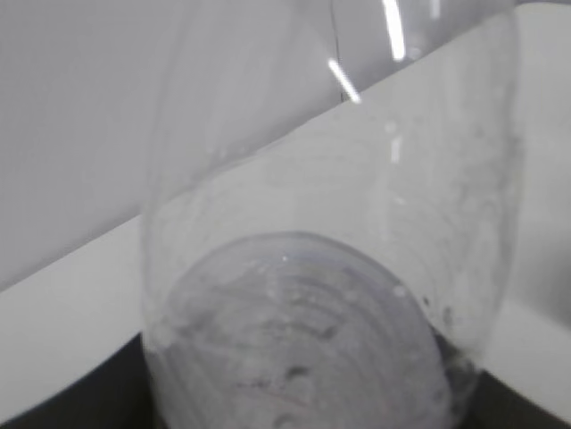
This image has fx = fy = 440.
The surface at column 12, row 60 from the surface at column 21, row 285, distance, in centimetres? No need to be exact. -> roughly 15cm
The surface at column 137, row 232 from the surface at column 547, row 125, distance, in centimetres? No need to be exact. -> roughly 35cm
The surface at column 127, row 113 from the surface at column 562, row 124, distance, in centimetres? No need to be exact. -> roughly 35cm
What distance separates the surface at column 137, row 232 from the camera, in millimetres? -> Approximately 339mm.
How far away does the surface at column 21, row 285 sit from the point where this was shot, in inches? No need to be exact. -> I'd estimate 12in.
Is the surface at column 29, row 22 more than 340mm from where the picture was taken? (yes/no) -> No.
